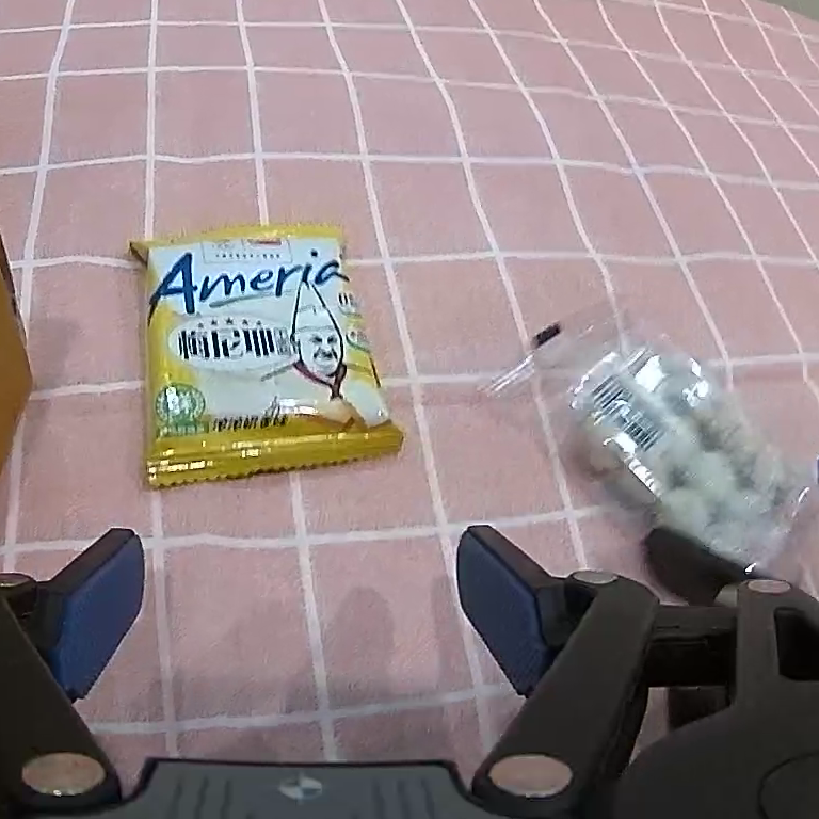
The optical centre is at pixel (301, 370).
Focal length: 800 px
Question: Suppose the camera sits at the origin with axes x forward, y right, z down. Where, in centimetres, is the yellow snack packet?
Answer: (21.8, -0.9, 0.0)

